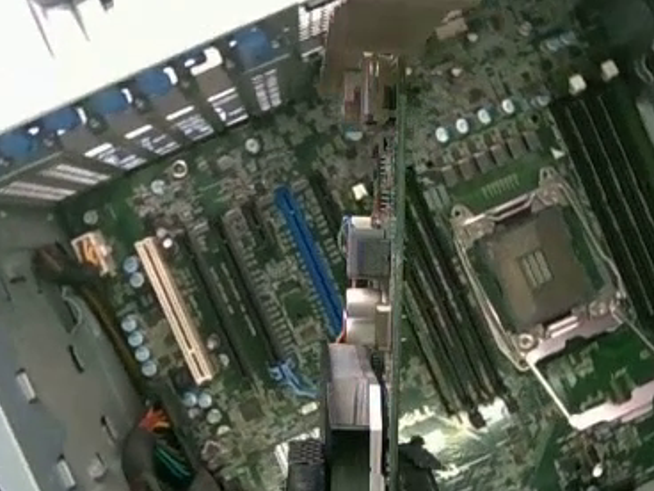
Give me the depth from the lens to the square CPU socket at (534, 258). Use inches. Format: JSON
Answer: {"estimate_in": 15.9}
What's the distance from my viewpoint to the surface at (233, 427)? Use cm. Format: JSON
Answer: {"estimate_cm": 40.0}
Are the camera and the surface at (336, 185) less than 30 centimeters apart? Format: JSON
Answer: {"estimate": false}
